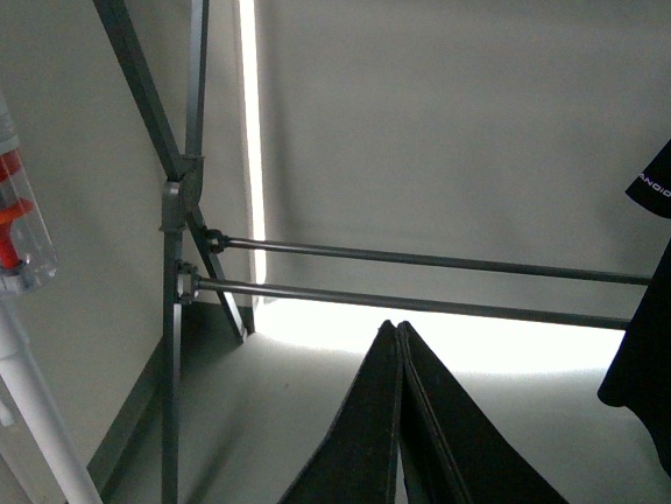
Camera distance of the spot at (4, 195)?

45.1 cm

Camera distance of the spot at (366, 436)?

6.7 cm

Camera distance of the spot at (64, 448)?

65.2 cm

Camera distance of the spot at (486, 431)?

6.8 cm

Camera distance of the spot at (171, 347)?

94.1 cm

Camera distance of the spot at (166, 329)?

93.8 cm

